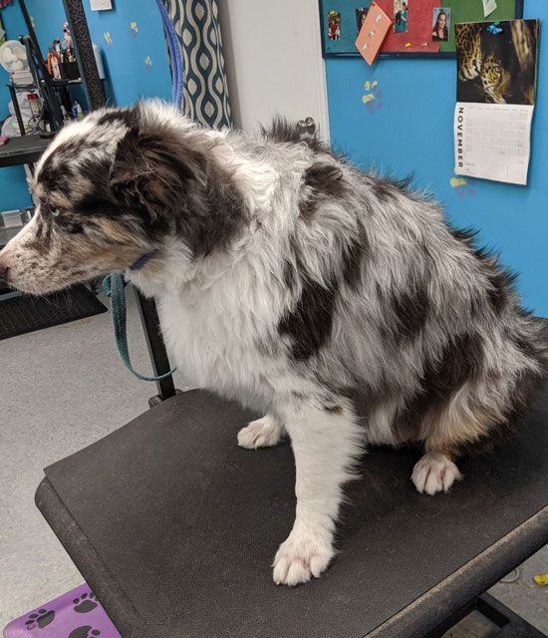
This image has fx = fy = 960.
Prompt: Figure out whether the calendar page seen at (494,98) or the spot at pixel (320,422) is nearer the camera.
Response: the spot at pixel (320,422)

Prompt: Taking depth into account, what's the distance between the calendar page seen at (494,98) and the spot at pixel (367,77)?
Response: approximately 75 cm

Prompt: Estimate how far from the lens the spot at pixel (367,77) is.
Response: approximately 410 cm

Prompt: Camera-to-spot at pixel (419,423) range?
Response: approximately 250 cm

